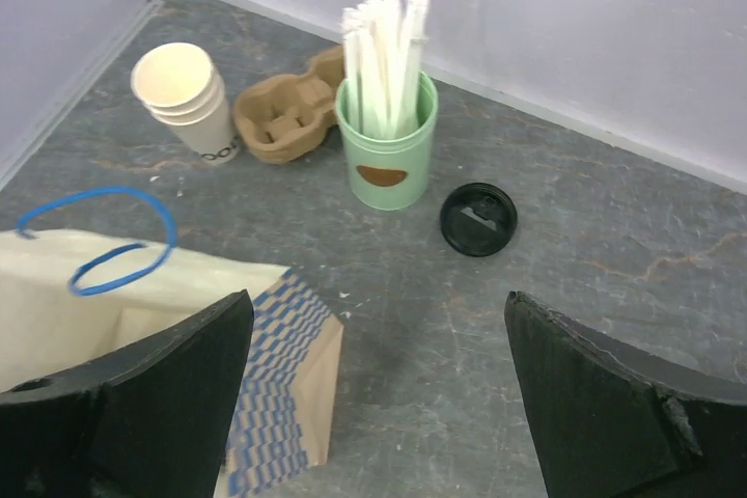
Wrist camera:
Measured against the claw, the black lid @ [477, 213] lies right.
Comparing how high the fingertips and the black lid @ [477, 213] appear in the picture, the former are lower.
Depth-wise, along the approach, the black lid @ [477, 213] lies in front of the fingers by 31 cm.
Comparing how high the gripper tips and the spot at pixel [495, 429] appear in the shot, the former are higher.
